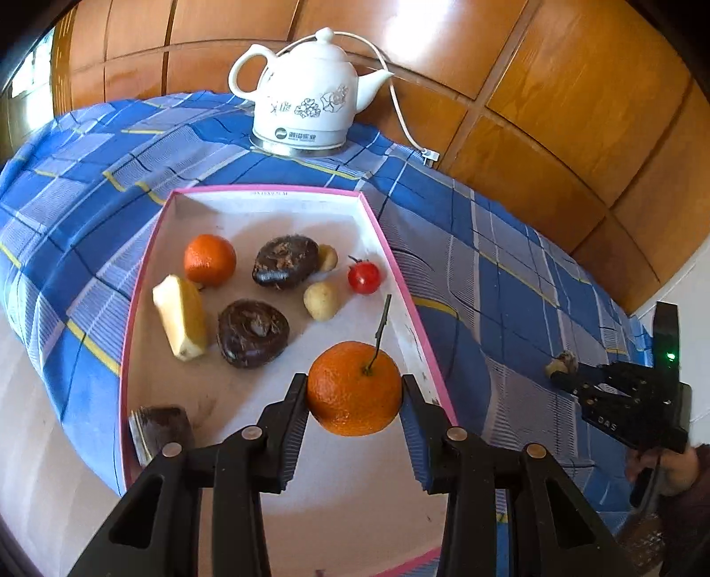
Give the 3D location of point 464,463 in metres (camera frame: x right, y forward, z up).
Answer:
(0.031, 0.061, -0.042)

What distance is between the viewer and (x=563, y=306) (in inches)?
13.72

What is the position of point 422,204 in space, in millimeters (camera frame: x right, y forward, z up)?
(95, 342, 142)

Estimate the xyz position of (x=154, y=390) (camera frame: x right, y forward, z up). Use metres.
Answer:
(-0.123, 0.131, -0.050)

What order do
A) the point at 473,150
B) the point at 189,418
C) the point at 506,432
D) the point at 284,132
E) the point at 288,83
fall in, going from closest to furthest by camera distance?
the point at 189,418, the point at 506,432, the point at 288,83, the point at 284,132, the point at 473,150

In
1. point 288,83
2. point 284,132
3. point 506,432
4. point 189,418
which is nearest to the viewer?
point 189,418

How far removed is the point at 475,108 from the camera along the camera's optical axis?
364mm

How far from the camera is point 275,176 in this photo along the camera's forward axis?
28.8 cm

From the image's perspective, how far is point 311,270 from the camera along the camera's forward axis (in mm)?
190

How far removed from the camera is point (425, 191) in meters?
0.372

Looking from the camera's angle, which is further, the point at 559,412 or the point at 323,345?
the point at 559,412

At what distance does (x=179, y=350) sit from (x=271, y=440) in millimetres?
94

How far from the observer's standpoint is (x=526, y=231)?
0.443 meters

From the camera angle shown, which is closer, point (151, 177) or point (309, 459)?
point (309, 459)

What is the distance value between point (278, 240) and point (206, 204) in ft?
0.317

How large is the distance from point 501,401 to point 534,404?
0.273 ft

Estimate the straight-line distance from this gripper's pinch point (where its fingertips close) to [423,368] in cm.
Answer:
6.6

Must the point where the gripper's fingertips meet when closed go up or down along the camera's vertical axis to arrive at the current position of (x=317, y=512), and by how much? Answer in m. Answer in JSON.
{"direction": "down", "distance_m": 0.081}

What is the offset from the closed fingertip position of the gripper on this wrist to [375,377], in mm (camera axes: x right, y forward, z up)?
(9, -29, 9)

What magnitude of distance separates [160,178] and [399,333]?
1.020 ft

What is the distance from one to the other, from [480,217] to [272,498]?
1.497ft

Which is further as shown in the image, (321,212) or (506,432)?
(321,212)

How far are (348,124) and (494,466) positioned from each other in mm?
422

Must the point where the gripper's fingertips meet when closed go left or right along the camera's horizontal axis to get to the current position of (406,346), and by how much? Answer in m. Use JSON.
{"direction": "right", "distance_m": 0.040}

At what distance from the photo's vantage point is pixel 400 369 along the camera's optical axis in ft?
0.627

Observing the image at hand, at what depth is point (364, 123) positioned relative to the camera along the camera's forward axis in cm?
45.4

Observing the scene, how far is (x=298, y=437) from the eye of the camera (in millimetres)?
87
